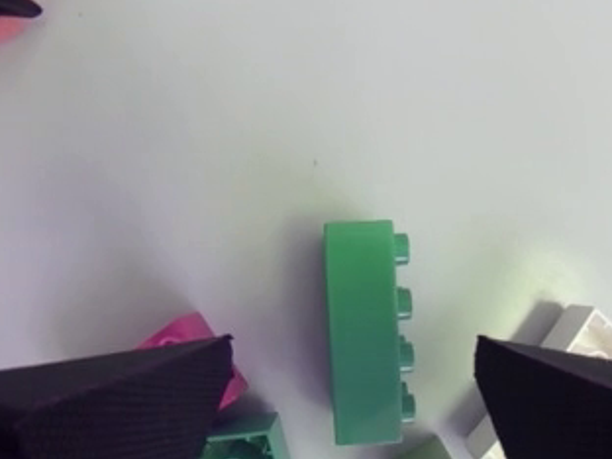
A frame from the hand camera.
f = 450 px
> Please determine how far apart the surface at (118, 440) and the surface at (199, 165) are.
Approx. 10.9 cm
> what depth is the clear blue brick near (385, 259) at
Clear blue brick not visible
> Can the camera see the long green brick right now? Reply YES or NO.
YES
